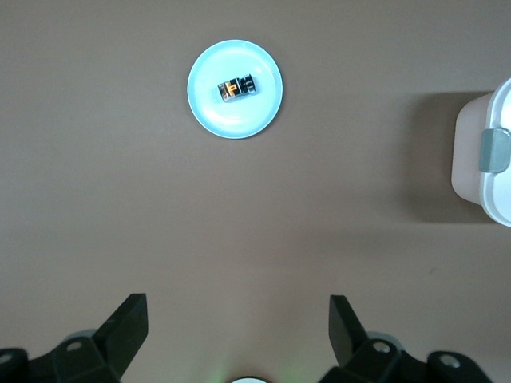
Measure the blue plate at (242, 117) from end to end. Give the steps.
Actual span: about 18.5 cm
Edge pixels: (235, 40), (235, 138)
Apparent span = 138 - 40 = 98 px
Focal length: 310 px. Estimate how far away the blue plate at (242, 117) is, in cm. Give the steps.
Depth = focal length * actual span / apparent span = 310 * 18.5 / 98 = 58.5 cm
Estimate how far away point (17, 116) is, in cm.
64.7
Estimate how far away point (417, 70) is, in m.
0.589
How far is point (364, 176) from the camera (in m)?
0.625
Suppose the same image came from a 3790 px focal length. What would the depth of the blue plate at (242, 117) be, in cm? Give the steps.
Depth = focal length * actual span / apparent span = 3790 * 18.5 / 98 = 715.5 cm
